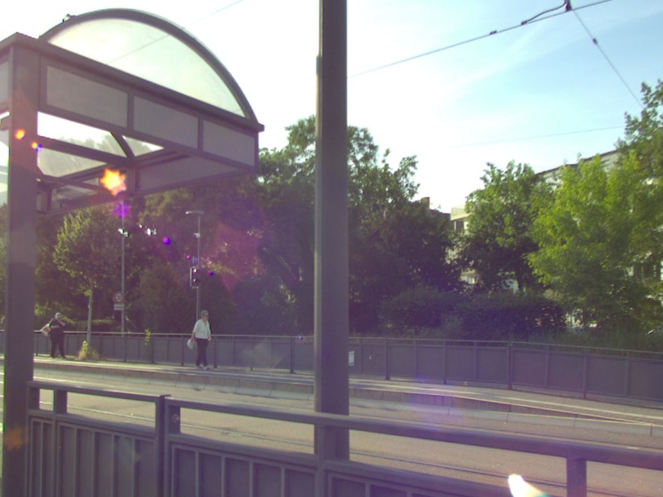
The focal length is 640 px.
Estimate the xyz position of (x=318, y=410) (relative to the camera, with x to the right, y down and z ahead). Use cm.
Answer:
(-26, 292, 1168)

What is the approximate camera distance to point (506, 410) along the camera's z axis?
34.9 feet

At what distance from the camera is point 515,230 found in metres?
31.6

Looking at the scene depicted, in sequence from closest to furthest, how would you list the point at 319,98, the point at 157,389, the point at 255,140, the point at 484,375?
the point at 319,98, the point at 255,140, the point at 484,375, the point at 157,389

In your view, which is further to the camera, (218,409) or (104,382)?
(104,382)

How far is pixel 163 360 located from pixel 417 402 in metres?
10.5

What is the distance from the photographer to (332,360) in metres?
16.0

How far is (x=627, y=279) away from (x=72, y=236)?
18.9 m

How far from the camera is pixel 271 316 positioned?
3234 centimetres

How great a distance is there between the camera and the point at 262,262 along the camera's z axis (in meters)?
30.3

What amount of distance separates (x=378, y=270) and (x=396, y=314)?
6005 mm

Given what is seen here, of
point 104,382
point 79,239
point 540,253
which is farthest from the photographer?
point 540,253

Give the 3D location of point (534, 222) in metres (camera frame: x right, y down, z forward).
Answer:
(7.70, -0.92, 25.87)

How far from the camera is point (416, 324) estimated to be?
27.4m

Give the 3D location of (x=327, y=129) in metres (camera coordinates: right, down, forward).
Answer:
(-0.02, -0.35, 1.95)

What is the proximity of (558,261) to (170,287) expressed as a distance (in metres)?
17.6

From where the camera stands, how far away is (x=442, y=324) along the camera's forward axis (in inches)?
1073

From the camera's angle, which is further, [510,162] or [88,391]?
[510,162]

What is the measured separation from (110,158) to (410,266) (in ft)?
92.1

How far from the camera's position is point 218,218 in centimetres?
2832

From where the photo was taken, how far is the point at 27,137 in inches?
117

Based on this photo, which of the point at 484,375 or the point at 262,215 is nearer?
the point at 484,375

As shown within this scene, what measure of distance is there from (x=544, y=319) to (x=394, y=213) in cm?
1065
